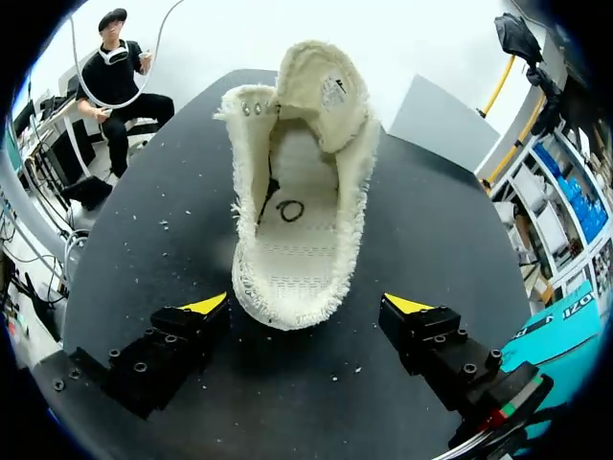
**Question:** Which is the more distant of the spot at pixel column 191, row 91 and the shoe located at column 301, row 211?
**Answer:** Probably the spot at pixel column 191, row 91.

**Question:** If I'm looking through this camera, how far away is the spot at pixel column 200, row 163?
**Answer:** Close to 19.3 cm.

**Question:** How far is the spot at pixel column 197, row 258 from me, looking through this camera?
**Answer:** It's about 13.6 cm away.

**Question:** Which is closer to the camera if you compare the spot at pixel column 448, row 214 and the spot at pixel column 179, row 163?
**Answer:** That's the spot at pixel column 179, row 163.

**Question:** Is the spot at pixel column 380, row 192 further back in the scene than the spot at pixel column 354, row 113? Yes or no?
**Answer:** yes

